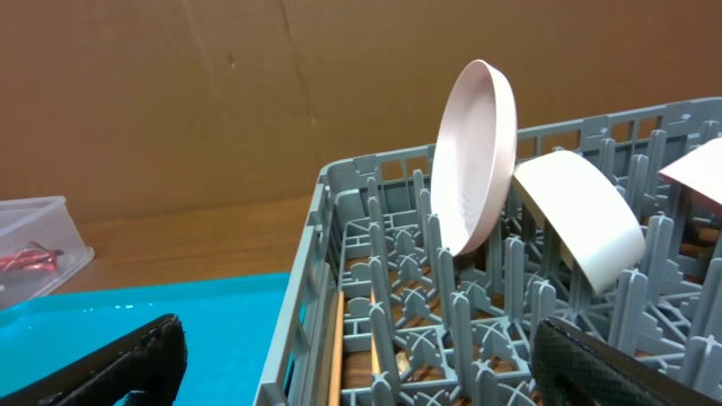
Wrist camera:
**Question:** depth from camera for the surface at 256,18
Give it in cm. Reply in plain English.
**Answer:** The depth of the surface at 256,18 is 52.6 centimeters.

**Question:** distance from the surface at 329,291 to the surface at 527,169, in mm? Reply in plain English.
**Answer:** distance from the surface at 329,291 to the surface at 527,169 is roughly 189 millimeters

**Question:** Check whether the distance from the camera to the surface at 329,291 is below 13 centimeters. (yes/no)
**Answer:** No

